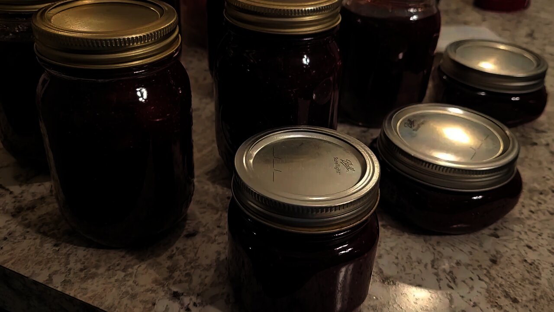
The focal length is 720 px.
**Kindly provide the distance between the silver metal lid at (306,179) and the jar filled with dark red jelly at (303,221).
[A] 2.7 cm [B] 1.6 cm [C] 4.4 cm [D] 7.2 cm**
[A] 2.7 cm

**Work out how far the jar with silver lid at (447,167) is from the camera's viewpoint.
[A] 40.1 cm [B] 19.0 cm**
[A] 40.1 cm

**i need the depth for the jar filled with dark red jelly at (303,221)
[A] 22.6 cm [B] 32.9 cm**
[B] 32.9 cm

**distance from camera to the white paper in background at (464,35)?
[A] 241.6 cm [B] 65.4 cm [C] 156.3 cm [D] 101.1 cm**
[B] 65.4 cm

**Is point (324,99) nearer the camera than point (311,214), or is it the reverse?
[A] point (311,214) [B] point (324,99)**
[A] point (311,214)

**At what distance from the camera does the silver metal lid at (306,179) appear?
[A] 34.8 cm [B] 70.2 cm [C] 141.8 cm**
[A] 34.8 cm

